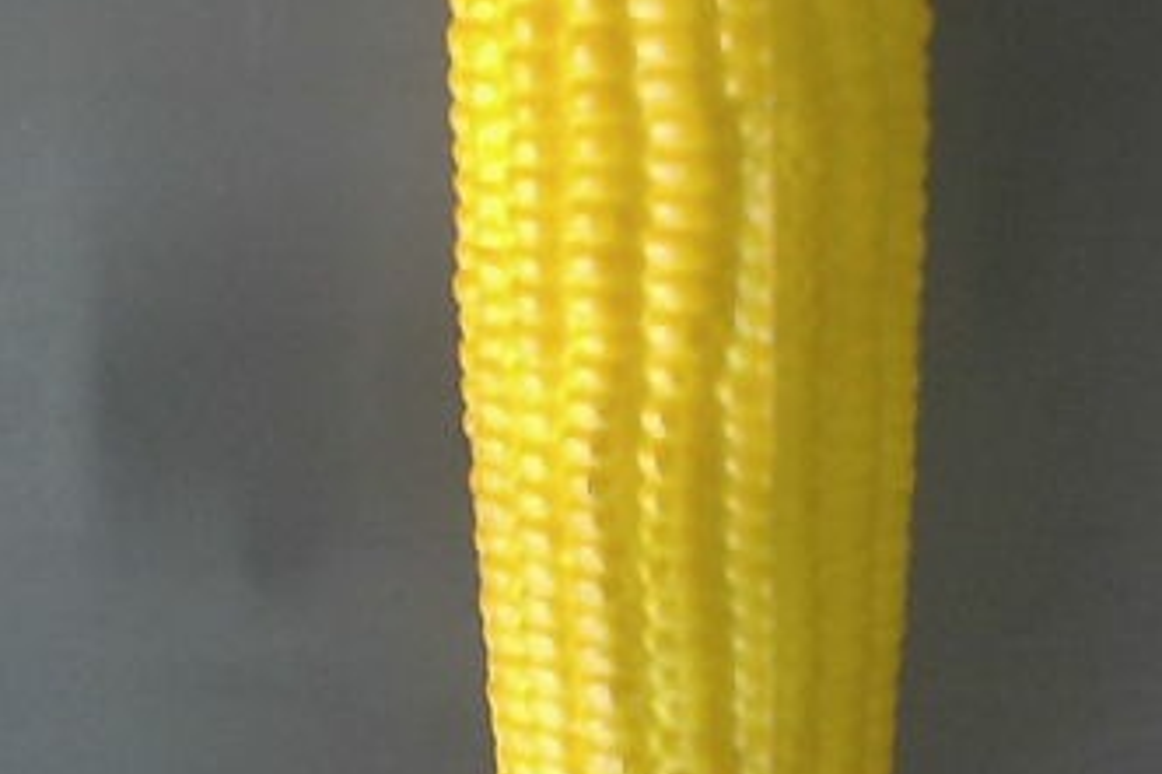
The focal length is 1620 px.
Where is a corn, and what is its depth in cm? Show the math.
Location: (687, 5)
Opposite edges: (470, 436), (911, 436)
Size in the image = 911 - 470 = 441 px
Physical size ≈ 4.8 cm
Distance from the camera = focal length * physical size / size in the image = 1620 * 4.8 / 441 = 17.6 cm
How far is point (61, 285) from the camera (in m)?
0.202
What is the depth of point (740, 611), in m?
0.168
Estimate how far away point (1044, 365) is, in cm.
20.9
